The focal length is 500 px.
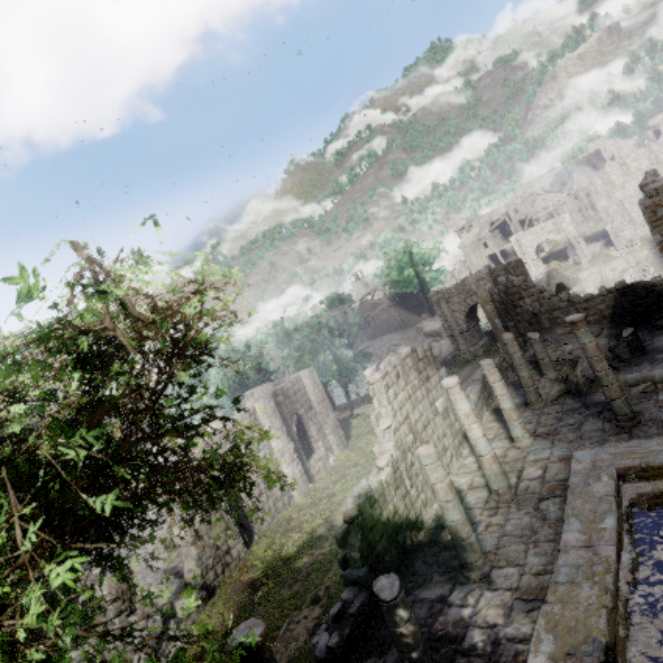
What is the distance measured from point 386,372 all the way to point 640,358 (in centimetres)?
1233

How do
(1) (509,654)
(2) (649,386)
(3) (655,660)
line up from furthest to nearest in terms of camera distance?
(2) (649,386)
(1) (509,654)
(3) (655,660)

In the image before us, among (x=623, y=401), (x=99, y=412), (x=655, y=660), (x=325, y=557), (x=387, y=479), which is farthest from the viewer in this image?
(x=325, y=557)

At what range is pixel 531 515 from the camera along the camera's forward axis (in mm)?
15543

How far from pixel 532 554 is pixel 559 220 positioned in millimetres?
59381

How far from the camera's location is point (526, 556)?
14.1 meters

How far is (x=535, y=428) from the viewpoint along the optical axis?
818 inches

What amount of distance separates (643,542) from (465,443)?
8.83 m

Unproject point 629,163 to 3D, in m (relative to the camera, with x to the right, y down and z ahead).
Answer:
(34.72, -20.00, 58.81)

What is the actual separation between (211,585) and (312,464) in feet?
31.8

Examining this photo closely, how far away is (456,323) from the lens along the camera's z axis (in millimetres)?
42972

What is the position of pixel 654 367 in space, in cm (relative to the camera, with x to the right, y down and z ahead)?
(1297, 128, 2153)

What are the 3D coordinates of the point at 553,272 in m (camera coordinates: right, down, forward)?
(23.24, -6.58, 54.13)

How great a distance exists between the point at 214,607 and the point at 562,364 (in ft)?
65.0

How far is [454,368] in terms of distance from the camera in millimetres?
40463

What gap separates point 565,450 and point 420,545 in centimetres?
599

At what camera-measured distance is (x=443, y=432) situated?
2049cm

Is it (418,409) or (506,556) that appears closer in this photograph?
(506,556)

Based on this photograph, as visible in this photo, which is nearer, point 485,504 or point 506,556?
point 506,556

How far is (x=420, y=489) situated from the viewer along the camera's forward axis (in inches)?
705

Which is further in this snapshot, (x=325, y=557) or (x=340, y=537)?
(x=325, y=557)

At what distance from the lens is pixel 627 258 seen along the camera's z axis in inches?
2296

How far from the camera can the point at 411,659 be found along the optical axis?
1110cm
